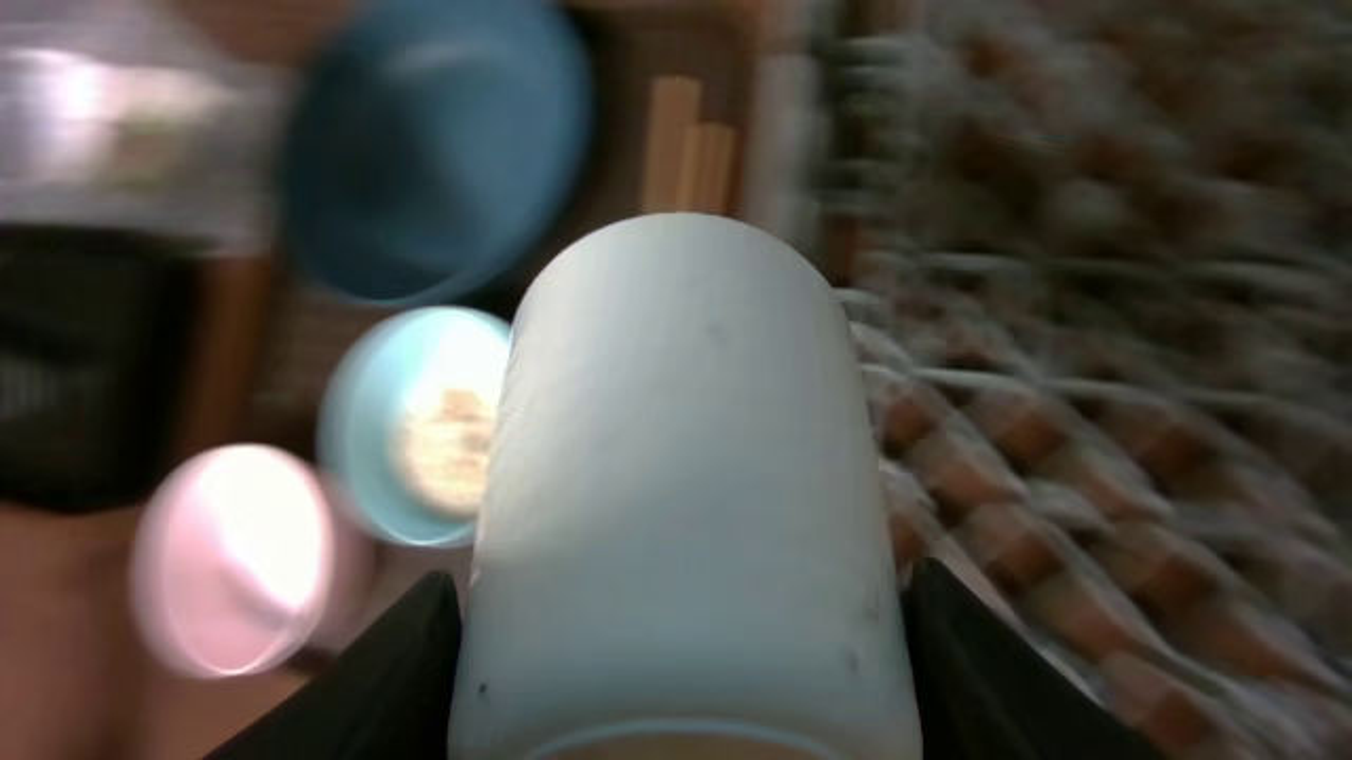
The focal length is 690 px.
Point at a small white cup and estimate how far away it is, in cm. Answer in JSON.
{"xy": [687, 465], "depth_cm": 8.2}
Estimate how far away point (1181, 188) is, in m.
0.293
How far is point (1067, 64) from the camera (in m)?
0.316
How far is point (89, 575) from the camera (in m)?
0.459
